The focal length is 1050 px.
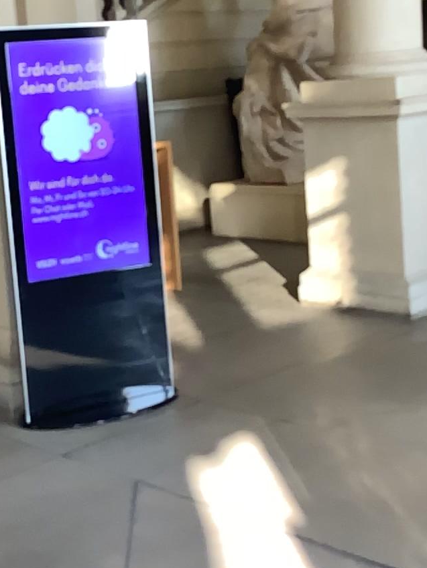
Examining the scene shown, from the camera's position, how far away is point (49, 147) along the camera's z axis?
480 centimetres

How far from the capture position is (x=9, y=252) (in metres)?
4.86

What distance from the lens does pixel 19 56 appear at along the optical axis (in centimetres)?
476

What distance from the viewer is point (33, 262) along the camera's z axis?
483cm

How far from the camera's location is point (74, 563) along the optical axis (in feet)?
11.3

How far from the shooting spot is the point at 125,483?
13.4 ft

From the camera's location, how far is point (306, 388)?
5036 millimetres

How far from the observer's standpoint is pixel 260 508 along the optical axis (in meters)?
3.78
